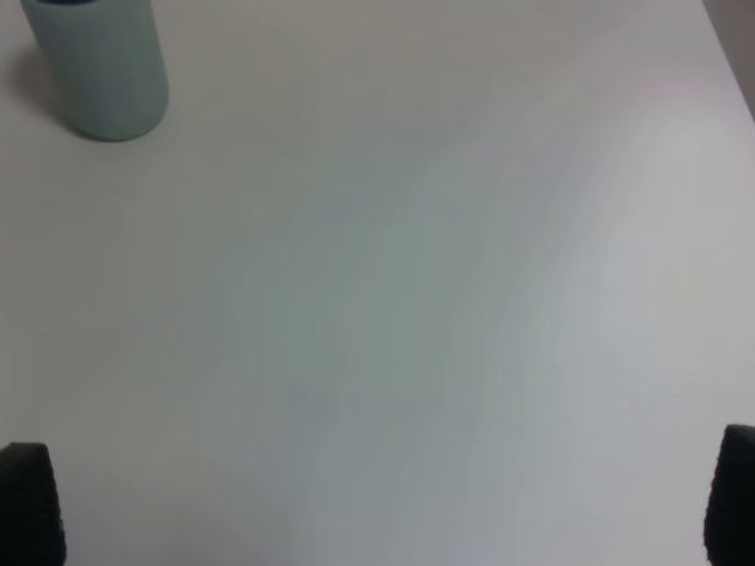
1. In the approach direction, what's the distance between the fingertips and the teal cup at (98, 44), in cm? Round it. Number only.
34
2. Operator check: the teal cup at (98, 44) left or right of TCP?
left
